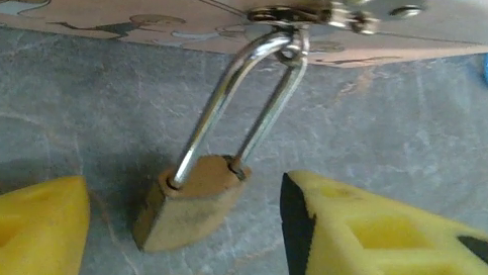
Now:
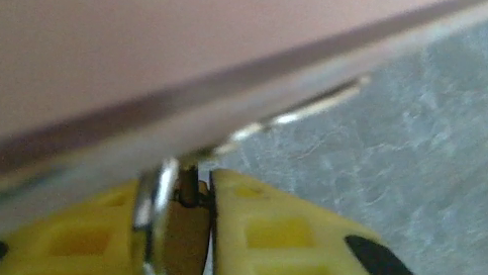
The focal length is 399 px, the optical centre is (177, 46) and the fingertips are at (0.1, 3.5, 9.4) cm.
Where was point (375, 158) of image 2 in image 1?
[383, 175]
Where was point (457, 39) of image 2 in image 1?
[446, 92]
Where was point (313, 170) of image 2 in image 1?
[340, 174]
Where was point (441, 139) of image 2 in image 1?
[430, 170]
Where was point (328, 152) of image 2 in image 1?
[351, 162]
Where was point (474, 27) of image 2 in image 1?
[459, 84]
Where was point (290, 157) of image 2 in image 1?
[325, 160]
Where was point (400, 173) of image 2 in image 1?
[400, 191]
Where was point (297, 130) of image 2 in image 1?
[332, 141]
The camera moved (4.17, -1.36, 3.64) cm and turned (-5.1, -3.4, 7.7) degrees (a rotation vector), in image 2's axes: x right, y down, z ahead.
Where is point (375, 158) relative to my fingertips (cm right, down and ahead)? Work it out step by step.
Same point in image 1: (383, 175)
Lens distortion: small
With the camera's turn undone = (383, 175) rotated by (5.1, 3.4, -7.7) degrees = (422, 110)
Disparity in y = 110 - 158 = -48 px
Pixels from centre = 110 - 46 = 64 px
Depth = (focal length * move down - pixels from centre * move ahead) / disparity = (399 * (-1.36) - 64 * 3.64) / (-48) = (-542.64 - 232.96) / (-48) = -775.6 / (-48) = 16.2 cm
Right of the camera = (x - centre x) * depth / focal length = (375 - 177) * 16.2 / 399 = 8.0 cm
Down from the camera = (y - centre y) * depth / focal length = (158 - 46) * 16.2 / 399 = 4.5 cm
From the fingertips = (right, down, depth) - fingertips = (8.0, 4.5, 16.2) - (0.1, 3.5, 9.4) = (7.9, 1.0, 6.8) cm
Between the fingers? no
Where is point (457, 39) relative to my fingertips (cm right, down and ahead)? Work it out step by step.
Same point in image 1: (446, 92)
Lens distortion: small
With the camera's turn undone = (446, 92) rotated by (5.1, 3.4, -7.7) degrees = (483, 18)
Disparity in x = 483 - 457 = 26 px
Pixels from centre = 483 - 177 = 306 px
Depth = (focal length * move right - pixels from centre * move ahead) / disparity = (399 * 4.17 - 306 * 3.64) / 26 = (1663.83 - 1113.84) / 26 = 549.99 / 26 = 21.2 cm
Right of the camera = (x - centre x) * depth / focal length = (457 - 177) * 21.2 / 399 = 14.9 cm
Down from the camera = (y - centre y) * depth / focal length = (39 - 46) * 21.2 / 399 = -0.4 cm
From the fingertips = (right, down, depth) - fingertips = (14.9, -0.4, 21.2) - (0.1, 3.5, 9.4) = (14.8, -3.9, 11.8) cm
Between the fingers? no
